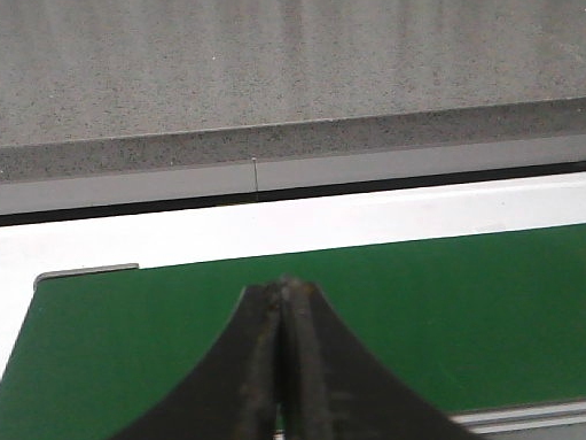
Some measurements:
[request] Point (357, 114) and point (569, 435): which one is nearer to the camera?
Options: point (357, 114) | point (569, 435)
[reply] point (569, 435)
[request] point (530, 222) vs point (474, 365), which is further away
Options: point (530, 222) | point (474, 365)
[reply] point (530, 222)
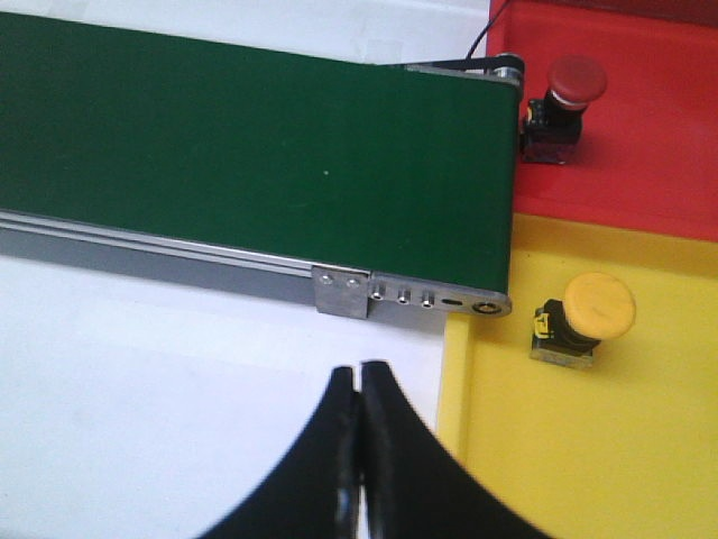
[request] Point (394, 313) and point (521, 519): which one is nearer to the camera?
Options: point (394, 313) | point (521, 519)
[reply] point (521, 519)
